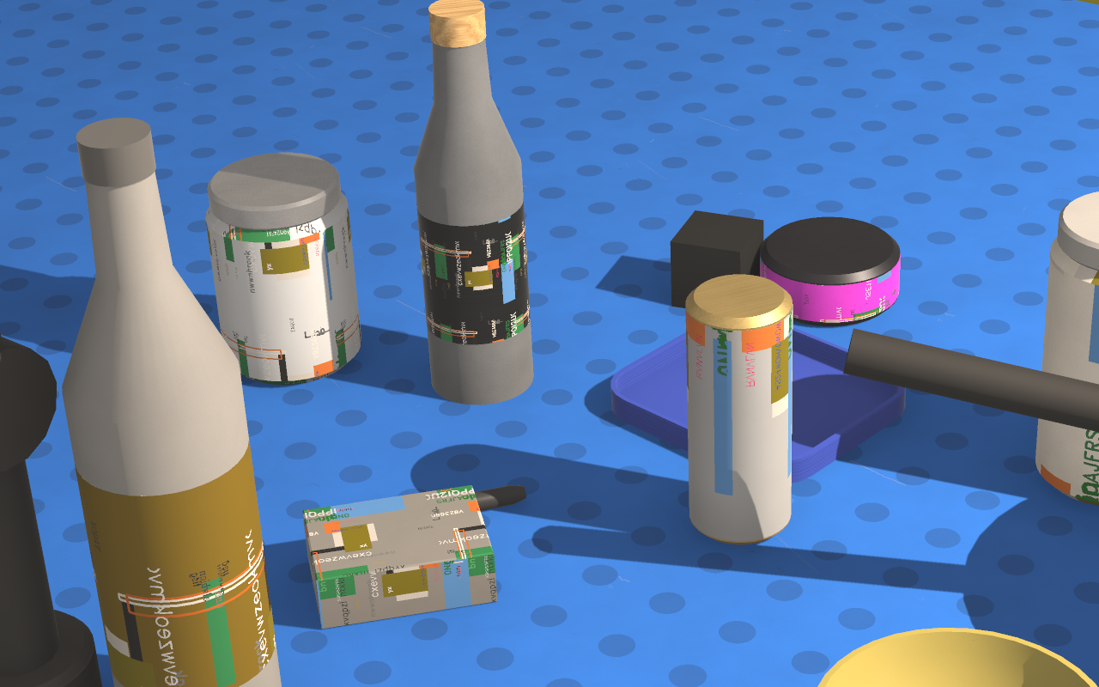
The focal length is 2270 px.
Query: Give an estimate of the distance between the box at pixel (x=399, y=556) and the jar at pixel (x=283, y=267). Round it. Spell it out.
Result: twenty-four centimetres
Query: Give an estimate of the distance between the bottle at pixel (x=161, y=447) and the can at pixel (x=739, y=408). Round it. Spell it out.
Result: thirty-one centimetres
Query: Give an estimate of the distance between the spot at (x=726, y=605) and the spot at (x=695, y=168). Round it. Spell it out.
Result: fifty centimetres
